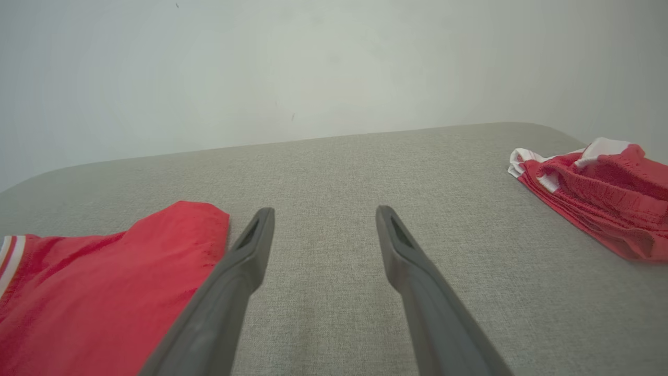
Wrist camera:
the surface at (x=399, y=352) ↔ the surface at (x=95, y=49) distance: 807 millimetres
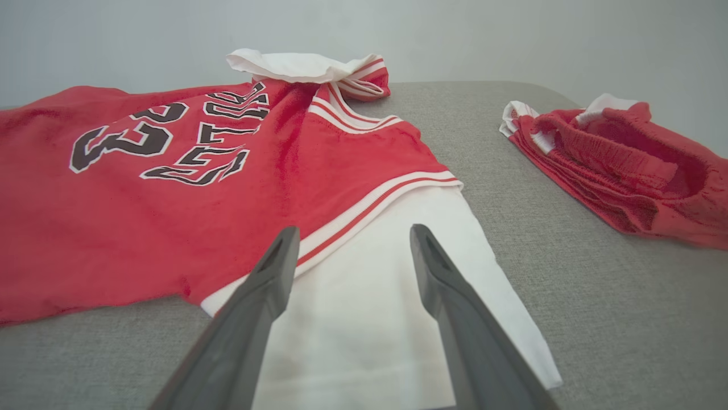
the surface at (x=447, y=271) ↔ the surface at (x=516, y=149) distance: 198 millimetres
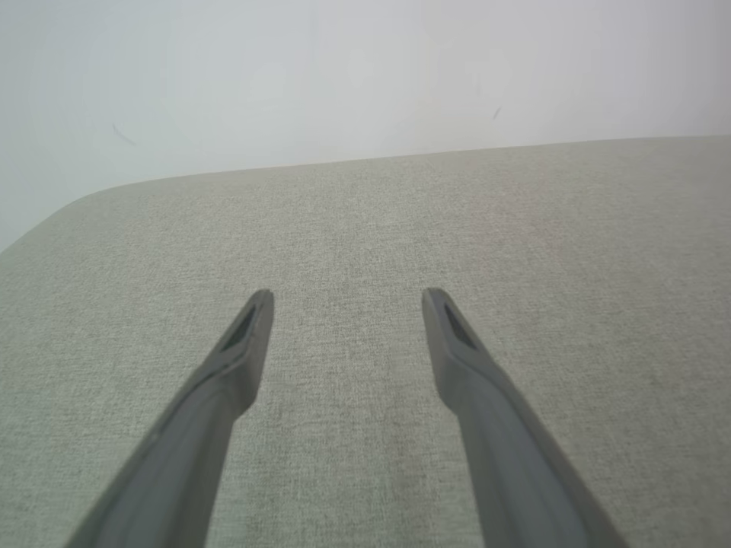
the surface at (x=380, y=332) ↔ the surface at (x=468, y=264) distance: 80 millimetres
